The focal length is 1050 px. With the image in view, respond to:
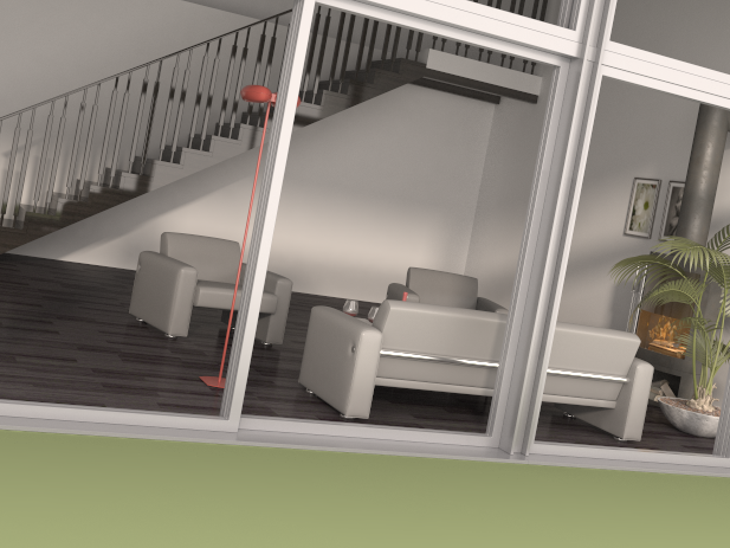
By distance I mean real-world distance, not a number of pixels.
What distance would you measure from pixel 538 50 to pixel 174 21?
6.71m

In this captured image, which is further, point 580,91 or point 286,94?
point 580,91

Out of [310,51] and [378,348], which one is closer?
[378,348]

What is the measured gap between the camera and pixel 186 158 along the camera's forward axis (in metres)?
10.7

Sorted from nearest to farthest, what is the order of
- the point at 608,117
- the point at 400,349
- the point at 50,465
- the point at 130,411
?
the point at 50,465 < the point at 130,411 < the point at 400,349 < the point at 608,117

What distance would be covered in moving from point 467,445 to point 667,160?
5123 millimetres

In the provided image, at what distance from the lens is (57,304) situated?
8.28m

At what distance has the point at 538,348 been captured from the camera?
5797 mm

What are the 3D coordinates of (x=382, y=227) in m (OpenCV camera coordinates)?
(0.22, -0.56, 12.72)

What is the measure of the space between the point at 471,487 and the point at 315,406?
4.76ft

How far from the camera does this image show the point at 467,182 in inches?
515

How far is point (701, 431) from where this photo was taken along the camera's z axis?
24.3 ft

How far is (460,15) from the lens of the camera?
533 centimetres

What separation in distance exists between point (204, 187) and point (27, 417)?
23.6ft

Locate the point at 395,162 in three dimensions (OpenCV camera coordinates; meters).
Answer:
(0.37, -1.35, 12.66)

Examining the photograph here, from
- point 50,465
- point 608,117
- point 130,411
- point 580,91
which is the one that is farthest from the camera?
point 608,117

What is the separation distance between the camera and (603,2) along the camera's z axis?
18.5 feet

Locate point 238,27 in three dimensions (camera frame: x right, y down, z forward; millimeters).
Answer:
(-1418, -2760, 11697)

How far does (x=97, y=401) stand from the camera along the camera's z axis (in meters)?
5.41

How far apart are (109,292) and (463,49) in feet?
21.4

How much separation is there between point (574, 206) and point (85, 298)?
186 inches

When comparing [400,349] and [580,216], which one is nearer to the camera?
[400,349]

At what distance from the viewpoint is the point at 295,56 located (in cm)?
503
